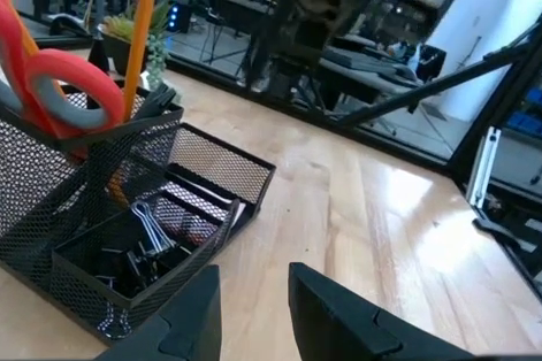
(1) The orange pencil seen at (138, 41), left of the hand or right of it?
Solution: Left.
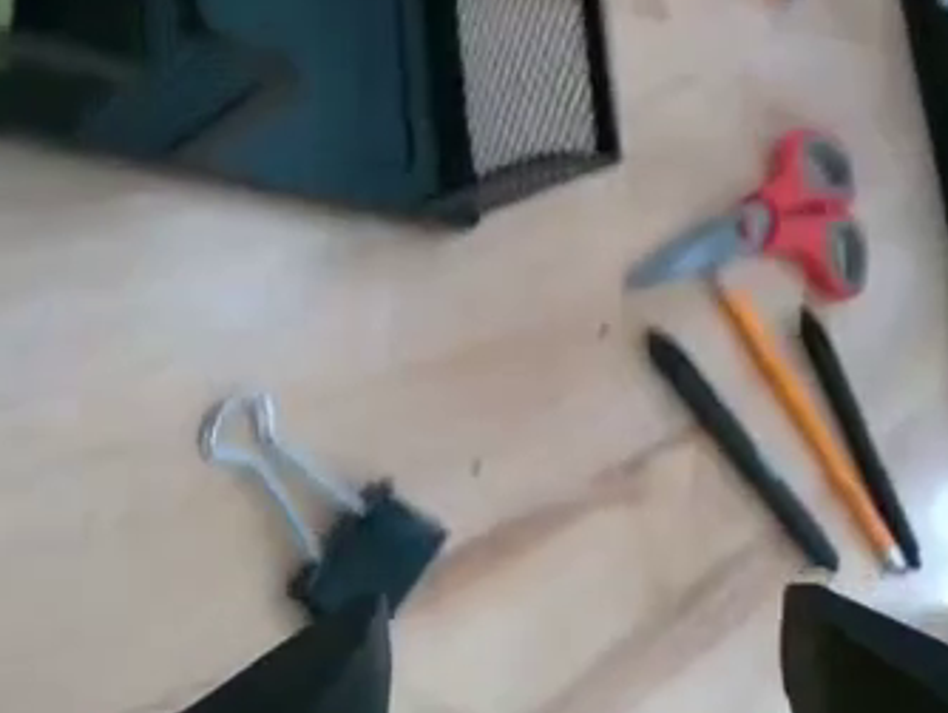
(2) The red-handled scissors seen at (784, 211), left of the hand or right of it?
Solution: Right.
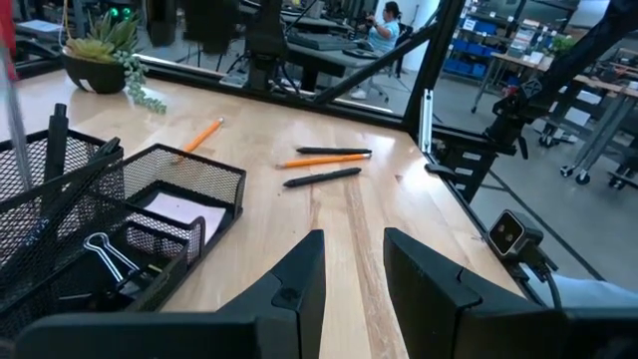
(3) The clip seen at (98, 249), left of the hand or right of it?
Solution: Left.
